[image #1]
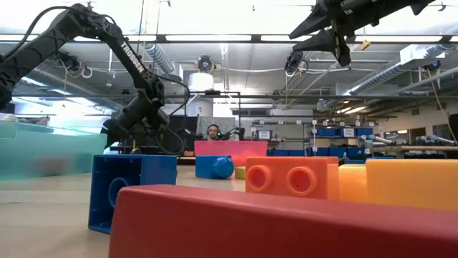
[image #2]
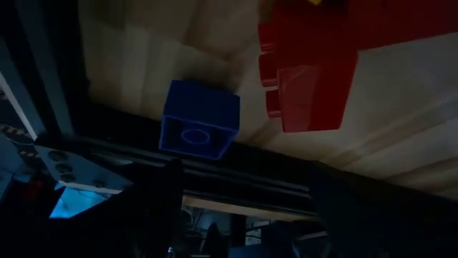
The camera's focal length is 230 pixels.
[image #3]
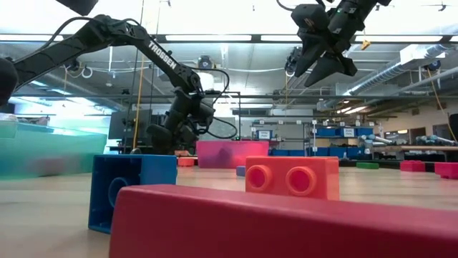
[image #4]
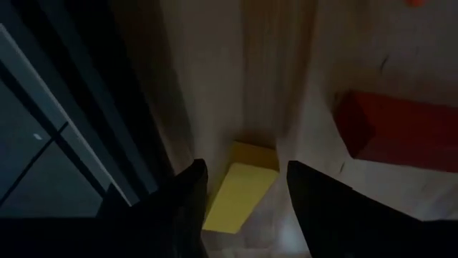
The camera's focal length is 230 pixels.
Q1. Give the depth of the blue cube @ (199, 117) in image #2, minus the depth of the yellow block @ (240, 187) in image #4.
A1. -0.8 in.

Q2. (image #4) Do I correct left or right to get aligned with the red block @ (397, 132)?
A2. Right.

